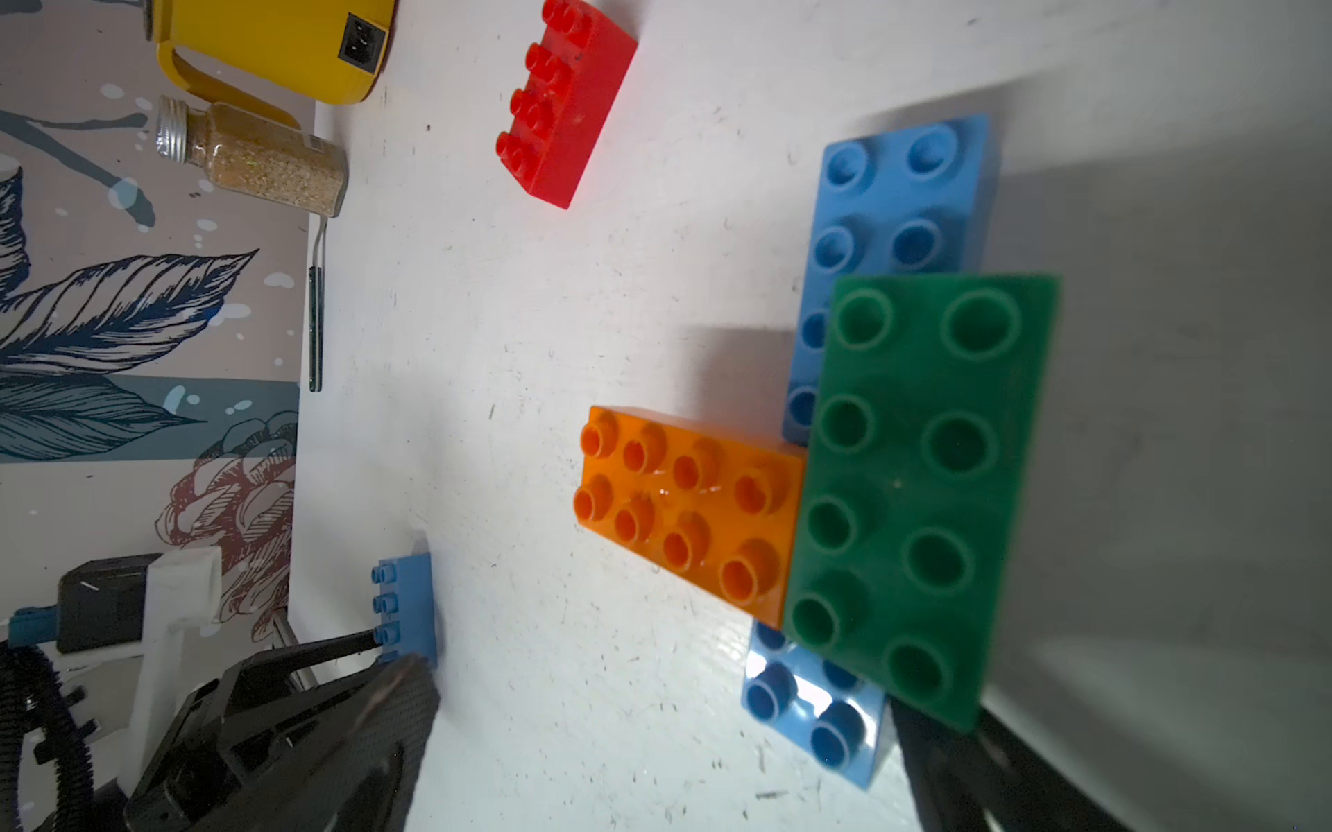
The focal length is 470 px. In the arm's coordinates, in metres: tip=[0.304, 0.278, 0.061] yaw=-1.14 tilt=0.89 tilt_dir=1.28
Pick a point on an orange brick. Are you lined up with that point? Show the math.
Orange brick: pixel (692, 504)
Going straight down, the gripper lands at: (783, 617)
Error right in the image ≈ 0.003 m
Error up in the image ≈ 0.032 m
Image right, in the arm's axes = (cos(yaw), sin(yaw)) = (cos(-1.14), sin(-1.14)) = (0.418, -0.909)
Image up, in the arm's axes = (-sin(yaw), cos(yaw)) = (0.909, 0.418)
Move = error right × image right + error up × image up = 0.003 × (0.418, -0.909) + 0.032 × (0.909, 0.418) = (0.030, 0.011) m
Goal = tip + move = (0.304, 0.278) + (0.030, 0.011) = (0.334, 0.289) m
Distance to move = √(0.030² + 0.011²) = 0.032 m
Lined up (within 0.02 m)? 0.032 ≥ 0.02, so no
